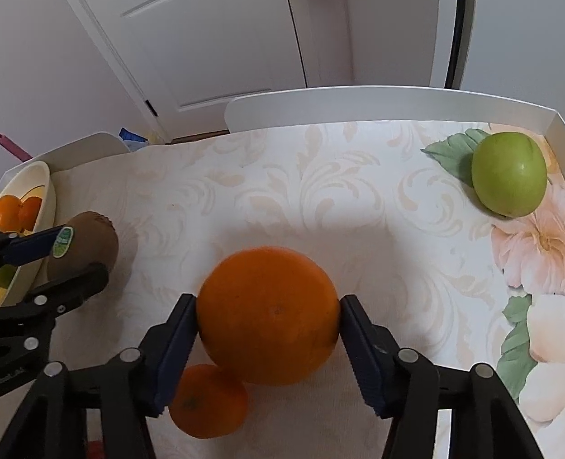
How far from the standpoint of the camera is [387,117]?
0.170 metres

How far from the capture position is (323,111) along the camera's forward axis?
173mm

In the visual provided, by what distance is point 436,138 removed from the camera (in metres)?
0.164

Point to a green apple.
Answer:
(510, 173)

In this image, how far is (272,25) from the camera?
2.608 ft

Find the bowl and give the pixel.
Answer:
(40,179)

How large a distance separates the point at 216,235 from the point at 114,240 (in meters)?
0.066

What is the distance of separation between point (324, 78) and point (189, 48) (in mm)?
555

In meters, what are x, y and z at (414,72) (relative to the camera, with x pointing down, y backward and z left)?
(-0.177, -0.251, -0.151)

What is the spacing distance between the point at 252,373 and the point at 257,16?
3.432 feet

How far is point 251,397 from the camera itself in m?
0.118

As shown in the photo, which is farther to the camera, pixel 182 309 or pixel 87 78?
pixel 87 78

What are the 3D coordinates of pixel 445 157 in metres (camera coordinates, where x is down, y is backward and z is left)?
(-0.048, -0.159, -0.110)

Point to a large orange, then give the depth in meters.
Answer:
[268,329], 0.095 meters

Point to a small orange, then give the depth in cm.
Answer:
[207,401], 9.7 cm

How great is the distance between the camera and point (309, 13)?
0.740 meters

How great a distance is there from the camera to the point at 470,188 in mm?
148

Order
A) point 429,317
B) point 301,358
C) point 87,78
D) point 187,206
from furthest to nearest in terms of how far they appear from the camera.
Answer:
point 87,78 → point 187,206 → point 429,317 → point 301,358

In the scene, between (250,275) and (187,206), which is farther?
(187,206)

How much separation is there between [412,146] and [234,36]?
978 millimetres

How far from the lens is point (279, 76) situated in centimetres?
100.7

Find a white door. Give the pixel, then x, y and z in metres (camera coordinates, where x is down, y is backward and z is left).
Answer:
(193, 12), at (-0.783, -0.734, 0.307)
